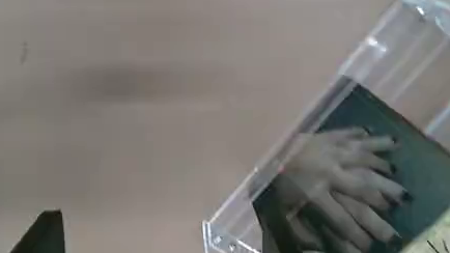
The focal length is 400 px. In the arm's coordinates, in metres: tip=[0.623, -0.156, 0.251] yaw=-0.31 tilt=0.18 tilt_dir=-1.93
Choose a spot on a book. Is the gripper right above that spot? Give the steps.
Book: at (363, 177)
Spot straight below the gripper: (181, 60)
Gap right in the image ≈ 0.145 m
Gap up in the image ≈ -0.072 m
Image right, in the arm's axes = (cos(yaw), sin(yaw)) = (cos(-0.31), sin(-0.31)) = (0.952, -0.305)
Image up, in the arm's axes = (-sin(yaw), cos(yaw)) = (0.305, 0.952)
Move = gap right * image right + gap up * image up = 0.145 * (0.952, -0.305) + (-0.072) * (0.305, 0.952) = (0.116, -0.113) m
Target = tip + move = (0.623, -0.156) + (0.116, -0.113) = (0.739, -0.269) m
Length of the move = sqrt(0.116^2 + (-0.113)^2) = 0.162 m
Lined up (within 0.02 m)? 0.162 >= 0.02, so no
